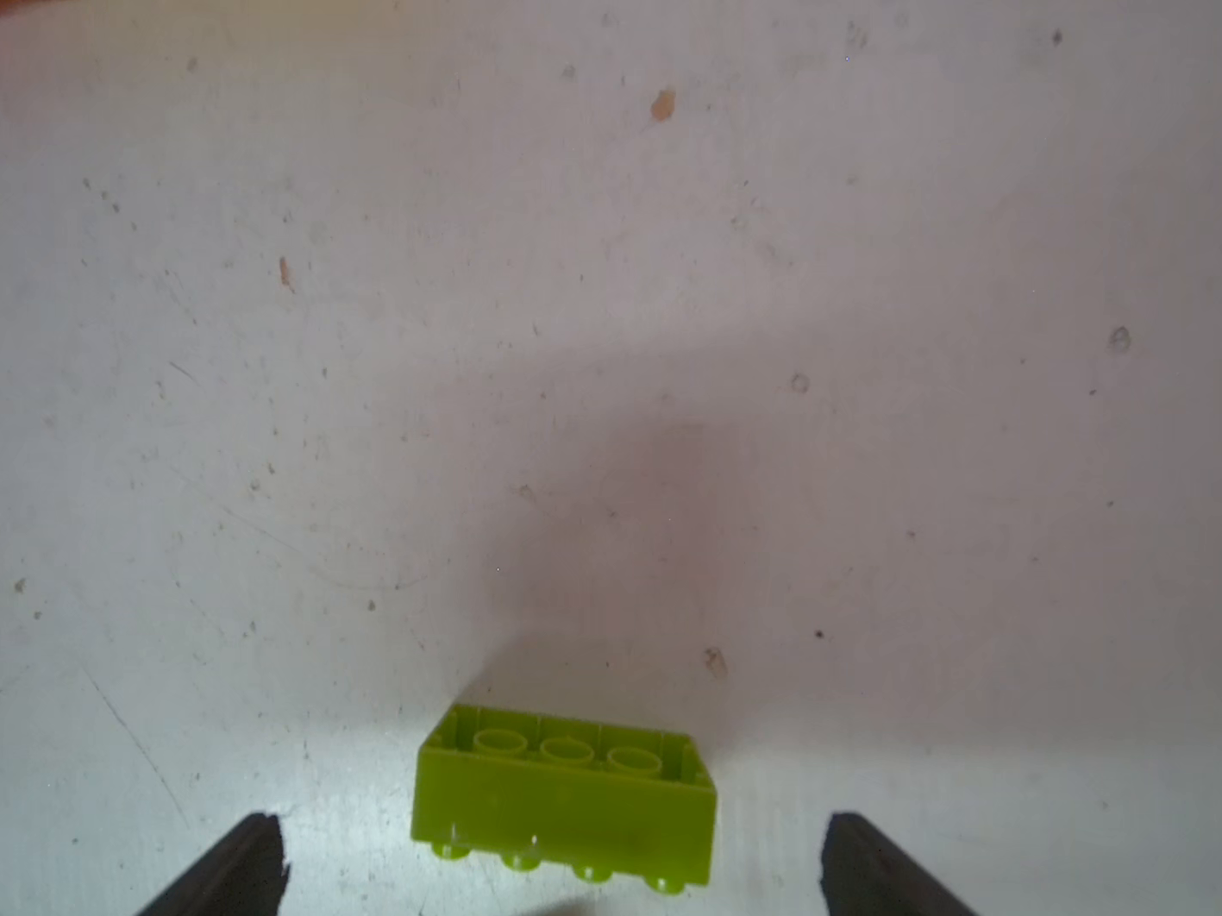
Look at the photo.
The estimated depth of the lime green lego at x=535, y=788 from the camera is 0.12 m.
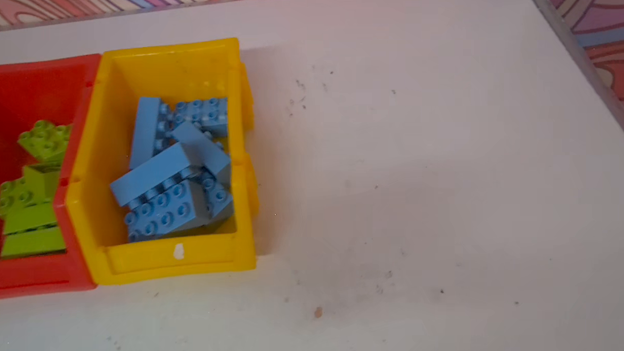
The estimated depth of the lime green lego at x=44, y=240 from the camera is 0.27 m.
